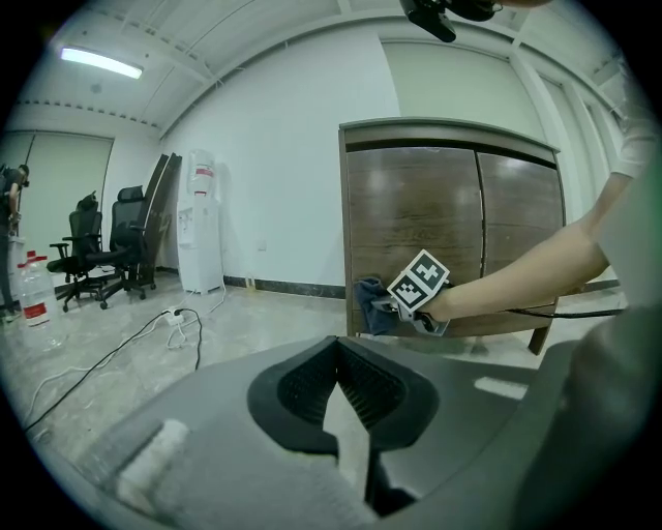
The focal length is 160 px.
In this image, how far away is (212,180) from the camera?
1.11 metres

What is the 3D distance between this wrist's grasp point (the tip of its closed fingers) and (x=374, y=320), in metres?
0.29

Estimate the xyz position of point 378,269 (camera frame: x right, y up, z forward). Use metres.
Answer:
(0.120, -0.021, 0.403)

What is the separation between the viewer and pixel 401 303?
0.27m

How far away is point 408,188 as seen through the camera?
350 mm

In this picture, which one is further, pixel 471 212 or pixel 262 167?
pixel 262 167

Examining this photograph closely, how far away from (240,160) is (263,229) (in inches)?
26.61

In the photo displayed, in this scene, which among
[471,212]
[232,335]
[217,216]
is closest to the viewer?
[471,212]

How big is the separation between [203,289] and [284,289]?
69.6 centimetres

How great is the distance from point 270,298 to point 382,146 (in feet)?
3.49

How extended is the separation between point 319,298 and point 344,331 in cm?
43.1

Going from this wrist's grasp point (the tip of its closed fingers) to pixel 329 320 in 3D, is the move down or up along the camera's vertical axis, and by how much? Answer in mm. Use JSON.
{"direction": "down", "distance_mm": 241}

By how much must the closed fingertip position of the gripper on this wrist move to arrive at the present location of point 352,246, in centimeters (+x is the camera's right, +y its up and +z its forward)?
(4.4, 9.3, 30.1)

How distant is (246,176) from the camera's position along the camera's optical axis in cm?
108.7

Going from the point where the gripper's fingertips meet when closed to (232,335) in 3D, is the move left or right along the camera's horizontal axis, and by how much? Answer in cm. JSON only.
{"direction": "left", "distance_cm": 45.3}

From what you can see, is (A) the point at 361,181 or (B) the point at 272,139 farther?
(B) the point at 272,139

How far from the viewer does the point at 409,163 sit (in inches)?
13.29

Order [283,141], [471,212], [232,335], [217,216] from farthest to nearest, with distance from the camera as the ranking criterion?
[217,216], [283,141], [232,335], [471,212]

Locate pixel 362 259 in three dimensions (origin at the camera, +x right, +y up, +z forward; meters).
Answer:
(0.079, 0.007, 0.409)

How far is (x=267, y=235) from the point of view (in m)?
1.11

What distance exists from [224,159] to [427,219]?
1.70 meters

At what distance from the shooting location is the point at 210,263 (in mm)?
1122

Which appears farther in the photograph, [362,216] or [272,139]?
[272,139]

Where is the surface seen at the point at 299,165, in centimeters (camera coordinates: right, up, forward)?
(-22.9, 66.6, 95.8)

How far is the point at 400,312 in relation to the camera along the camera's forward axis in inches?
11.17

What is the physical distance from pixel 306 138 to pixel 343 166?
0.83 m

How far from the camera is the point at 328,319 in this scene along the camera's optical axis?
76.4cm
